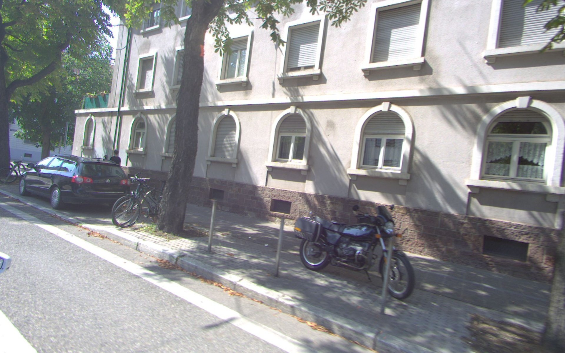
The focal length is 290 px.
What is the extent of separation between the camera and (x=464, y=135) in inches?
278

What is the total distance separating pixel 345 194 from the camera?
8614mm

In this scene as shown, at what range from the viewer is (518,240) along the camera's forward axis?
6.46 meters

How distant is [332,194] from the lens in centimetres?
881

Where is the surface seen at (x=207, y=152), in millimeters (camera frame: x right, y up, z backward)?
(-3153, 1248, -11956)

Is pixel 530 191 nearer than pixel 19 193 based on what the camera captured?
Yes

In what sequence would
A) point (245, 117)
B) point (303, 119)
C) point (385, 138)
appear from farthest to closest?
point (245, 117) → point (303, 119) → point (385, 138)

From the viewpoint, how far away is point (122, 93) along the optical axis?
15.8 m

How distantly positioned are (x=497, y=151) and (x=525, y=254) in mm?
2310

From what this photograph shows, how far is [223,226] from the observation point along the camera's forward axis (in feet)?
25.7

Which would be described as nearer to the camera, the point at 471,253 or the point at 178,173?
the point at 178,173

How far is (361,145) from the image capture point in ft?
27.8

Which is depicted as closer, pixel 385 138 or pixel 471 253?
pixel 471 253

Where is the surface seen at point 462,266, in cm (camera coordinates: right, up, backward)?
(401, -177, -652)

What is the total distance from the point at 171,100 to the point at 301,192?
8.15 meters

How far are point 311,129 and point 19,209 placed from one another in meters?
8.25

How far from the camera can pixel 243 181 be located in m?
10.8

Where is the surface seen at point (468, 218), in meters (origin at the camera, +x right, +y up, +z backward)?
(4.38, -0.78, -6.89)

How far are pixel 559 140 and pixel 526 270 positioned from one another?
9.02ft

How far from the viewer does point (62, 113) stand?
2718 centimetres

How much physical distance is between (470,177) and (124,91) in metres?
16.4

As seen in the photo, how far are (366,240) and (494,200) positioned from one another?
4142mm

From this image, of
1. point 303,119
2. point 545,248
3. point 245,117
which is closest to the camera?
point 545,248
